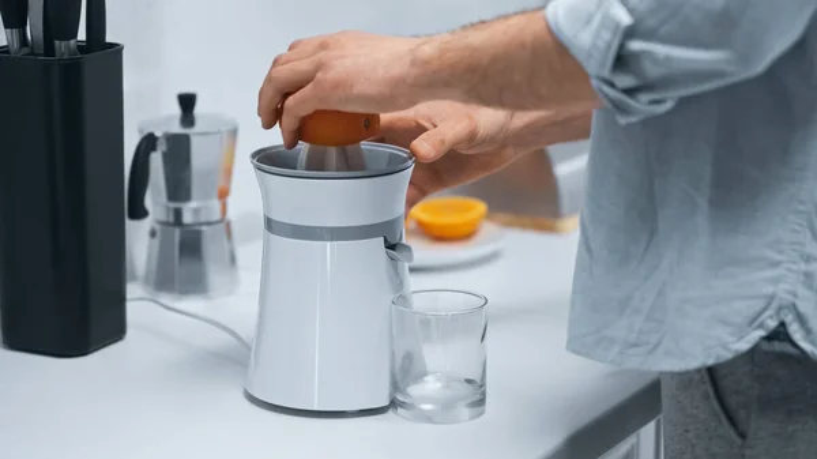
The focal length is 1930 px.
### How far off is the orange fruit @ [338, 128] from whoever took this picture? I need it in meters. Just the number.
1.57

### The moka pot lid @ [189, 120] — depth? I need it in meters. Just the number.
1.89

### depth of the white plate
I need it in meters. Just the number.
2.05

### What depth would a depth sensor at the camera report for the empty glass @ [439, 356]? I need it in meters. Just the number.
1.61

